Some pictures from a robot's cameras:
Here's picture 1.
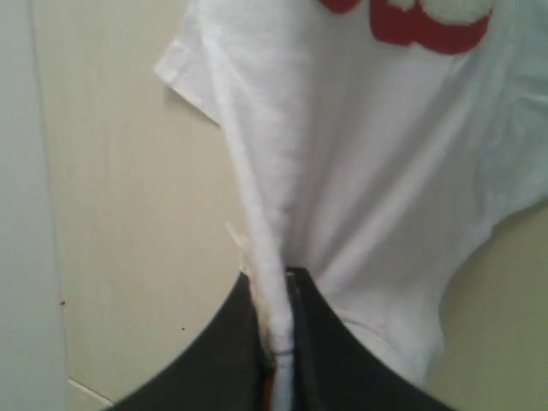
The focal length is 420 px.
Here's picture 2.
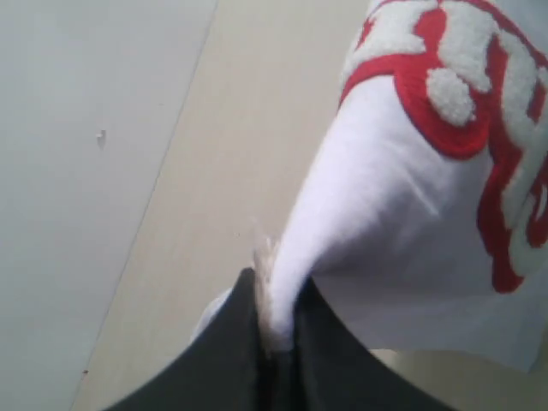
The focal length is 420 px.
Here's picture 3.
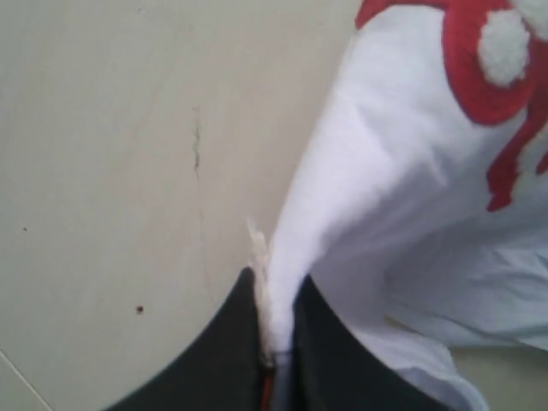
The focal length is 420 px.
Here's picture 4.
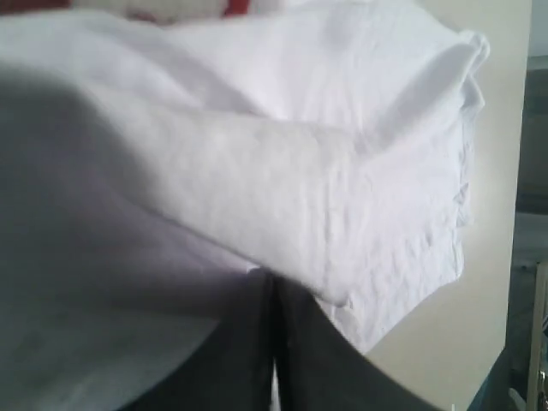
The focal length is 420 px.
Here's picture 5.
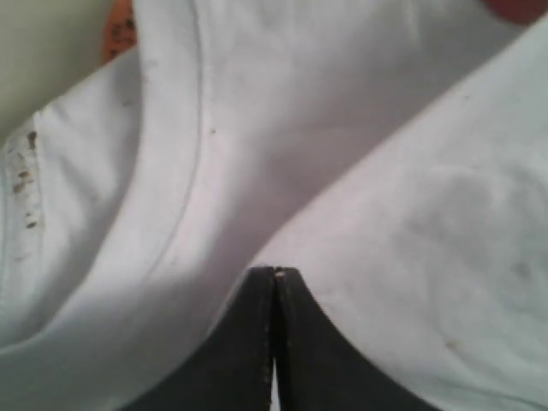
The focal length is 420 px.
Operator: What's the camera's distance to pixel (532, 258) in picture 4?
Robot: Estimated at 1.768 metres.
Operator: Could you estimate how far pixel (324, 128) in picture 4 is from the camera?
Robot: 0.224 metres from the camera.
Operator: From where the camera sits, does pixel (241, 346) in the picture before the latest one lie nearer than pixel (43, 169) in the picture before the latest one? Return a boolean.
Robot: True
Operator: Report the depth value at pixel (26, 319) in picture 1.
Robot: Roughly 0.520 metres.
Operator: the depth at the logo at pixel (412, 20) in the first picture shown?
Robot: The camera is 0.273 metres from the logo at pixel (412, 20) in the first picture shown.
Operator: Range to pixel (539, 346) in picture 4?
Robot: About 1.611 metres.
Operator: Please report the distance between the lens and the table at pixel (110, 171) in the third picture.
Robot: Roughly 0.426 metres.
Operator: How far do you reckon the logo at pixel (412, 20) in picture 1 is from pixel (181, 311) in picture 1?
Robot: Somewhere around 0.369 metres.
